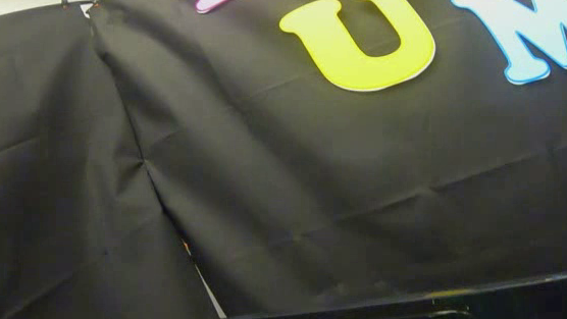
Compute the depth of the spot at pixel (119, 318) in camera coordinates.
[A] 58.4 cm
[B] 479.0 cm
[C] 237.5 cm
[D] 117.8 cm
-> A
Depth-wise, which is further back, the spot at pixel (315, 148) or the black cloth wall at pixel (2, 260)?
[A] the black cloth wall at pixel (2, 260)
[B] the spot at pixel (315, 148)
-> B
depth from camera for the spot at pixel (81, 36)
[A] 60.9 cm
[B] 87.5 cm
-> B
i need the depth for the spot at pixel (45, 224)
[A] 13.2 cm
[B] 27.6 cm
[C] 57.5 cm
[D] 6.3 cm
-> C
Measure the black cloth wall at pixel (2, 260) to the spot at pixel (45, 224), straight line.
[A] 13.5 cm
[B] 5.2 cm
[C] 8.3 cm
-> A
